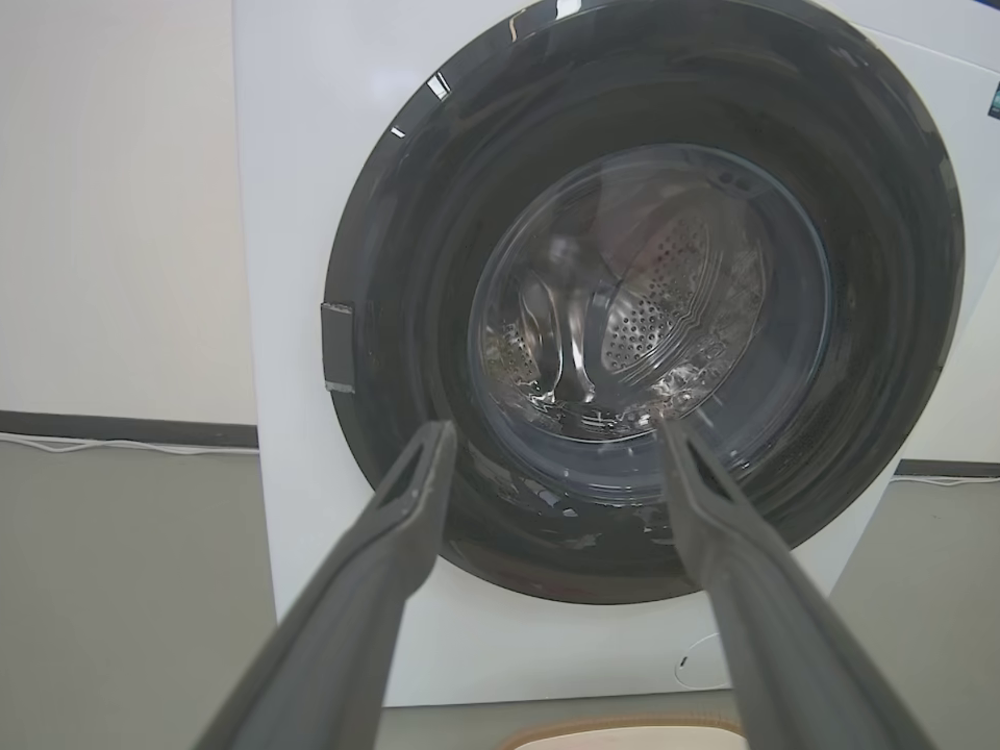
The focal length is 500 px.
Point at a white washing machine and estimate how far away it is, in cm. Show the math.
Position in the image: (626, 215)
Edge pixels: (254, 352), (947, 352)
Size in pixels = 947 − 254 = 693 px
Physical size ≈ 54.8 cm
Depth = focal length × physical size ÷ size in pixels = 500 × 54.8 ÷ 693 = 39.5 cm
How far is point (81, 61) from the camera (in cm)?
73.4
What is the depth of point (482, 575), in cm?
44.7
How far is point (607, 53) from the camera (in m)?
0.30
